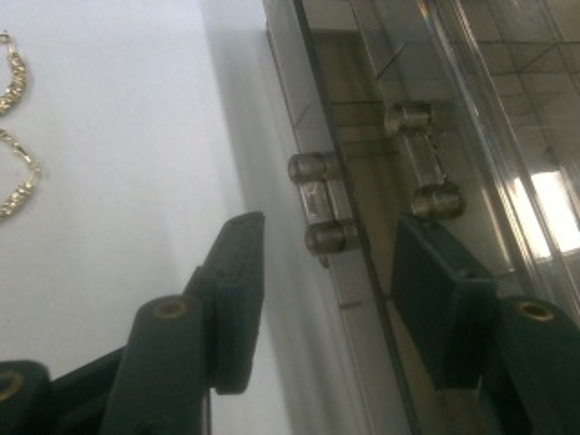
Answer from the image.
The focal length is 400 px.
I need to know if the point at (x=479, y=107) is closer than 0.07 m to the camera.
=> no
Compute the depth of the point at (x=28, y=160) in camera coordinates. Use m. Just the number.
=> 0.158
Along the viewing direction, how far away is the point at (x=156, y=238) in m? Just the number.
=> 0.167
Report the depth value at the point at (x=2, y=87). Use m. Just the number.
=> 0.166
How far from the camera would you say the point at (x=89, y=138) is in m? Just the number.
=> 0.170
